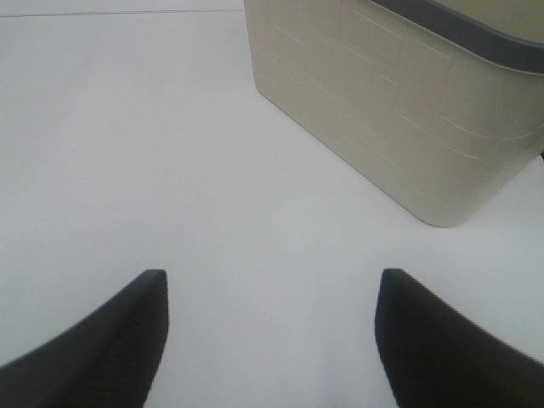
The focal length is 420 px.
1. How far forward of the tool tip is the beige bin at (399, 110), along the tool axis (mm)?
252 millimeters along the approach axis.
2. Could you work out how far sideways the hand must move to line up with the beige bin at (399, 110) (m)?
Roughly 0.111 meters right for the beige bin at (399, 110).
